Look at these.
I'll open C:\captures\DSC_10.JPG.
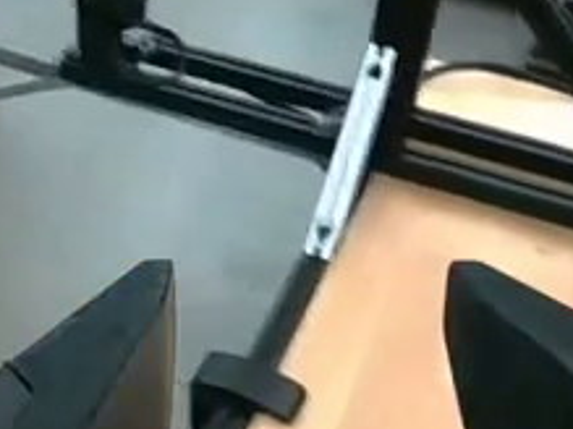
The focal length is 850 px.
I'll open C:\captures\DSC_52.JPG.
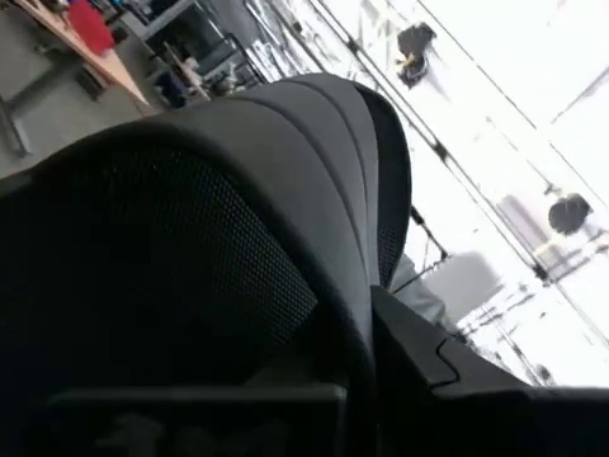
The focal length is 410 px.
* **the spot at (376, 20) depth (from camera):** 400.0 cm.
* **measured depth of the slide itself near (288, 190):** 8.0 cm.
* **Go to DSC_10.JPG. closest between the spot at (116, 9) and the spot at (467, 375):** The spot at (467, 375).
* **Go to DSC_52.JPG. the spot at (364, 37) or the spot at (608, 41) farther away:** The spot at (364, 37).
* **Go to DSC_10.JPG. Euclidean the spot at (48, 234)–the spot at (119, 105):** 47.4 cm.
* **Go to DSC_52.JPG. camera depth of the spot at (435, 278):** 429.4 cm.
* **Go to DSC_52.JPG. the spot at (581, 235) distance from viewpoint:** 374.5 cm.
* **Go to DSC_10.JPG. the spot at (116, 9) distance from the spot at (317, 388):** 34.3 cm.
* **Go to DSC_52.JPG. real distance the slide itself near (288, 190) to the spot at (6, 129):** 308.5 cm.
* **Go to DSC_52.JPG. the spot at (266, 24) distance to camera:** 442.8 cm.
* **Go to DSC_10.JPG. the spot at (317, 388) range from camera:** 49.6 cm.
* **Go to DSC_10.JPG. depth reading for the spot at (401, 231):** 60.1 cm.
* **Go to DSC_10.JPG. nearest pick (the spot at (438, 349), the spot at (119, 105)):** The spot at (438, 349).
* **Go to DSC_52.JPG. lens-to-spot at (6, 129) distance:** 251.1 cm.
